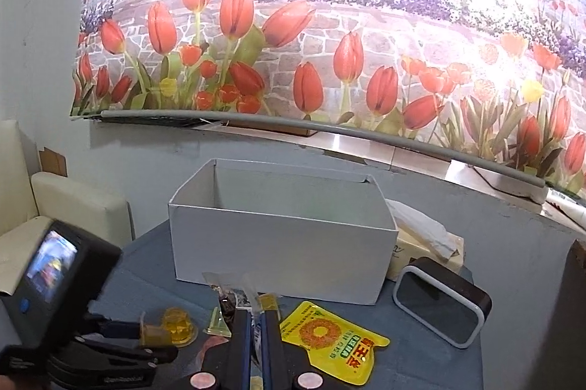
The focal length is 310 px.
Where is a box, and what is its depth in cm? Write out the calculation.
Location: (307, 233)
Edges: (169, 217), (395, 242)
Apparent span = sqrt((395 - 169)^2 + (242 - 217)^2) = 227 px
Real span ≈ 28.1 cm
Distance from the camera = focal length * real span / apparent span = 310 * 28.1 / 227 = 38.4 cm
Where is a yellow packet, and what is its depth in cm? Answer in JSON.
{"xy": [337, 344], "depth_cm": 32.0}
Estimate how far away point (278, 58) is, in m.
0.534
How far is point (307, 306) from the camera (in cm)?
39.1
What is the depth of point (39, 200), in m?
1.144
